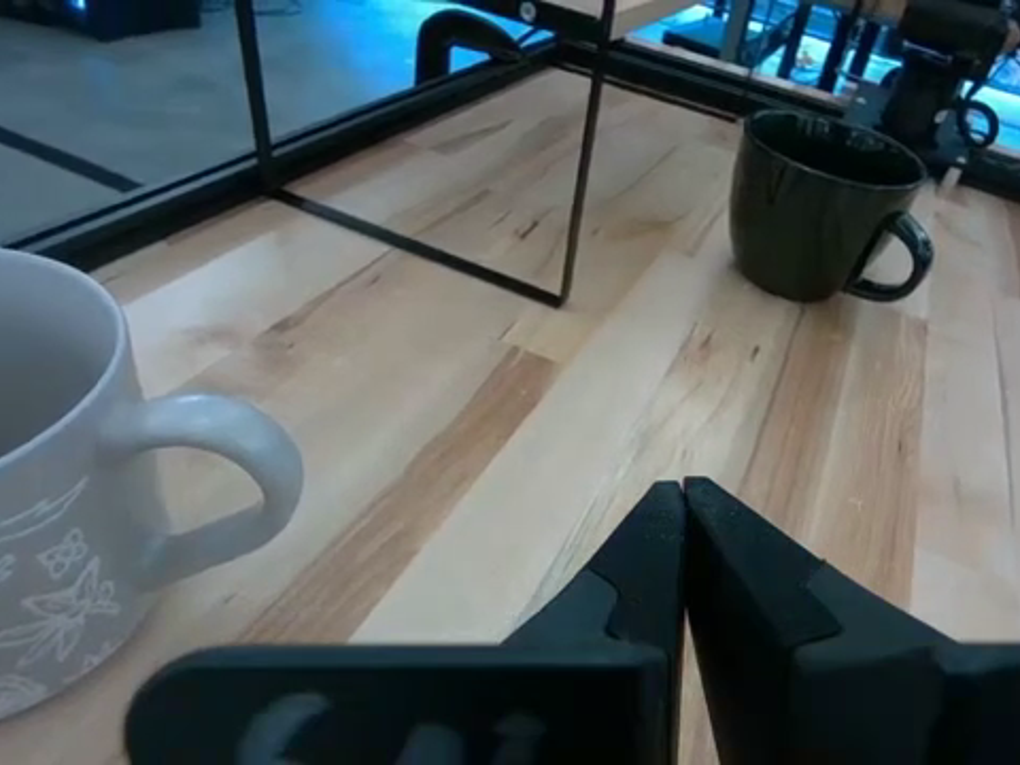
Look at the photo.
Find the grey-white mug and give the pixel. (35, 489)
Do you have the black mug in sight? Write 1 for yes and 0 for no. 1
